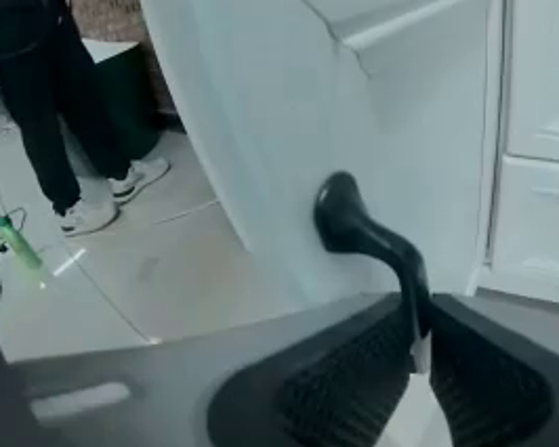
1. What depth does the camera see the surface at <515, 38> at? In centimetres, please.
18.8 cm.
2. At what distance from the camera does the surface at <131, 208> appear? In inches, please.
54.1 in.
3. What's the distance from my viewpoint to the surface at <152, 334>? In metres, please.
0.906 m.
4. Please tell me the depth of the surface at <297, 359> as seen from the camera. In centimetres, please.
7.6 cm.
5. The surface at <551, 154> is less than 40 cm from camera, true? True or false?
True.
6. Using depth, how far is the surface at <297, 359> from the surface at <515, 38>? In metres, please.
0.291 m.
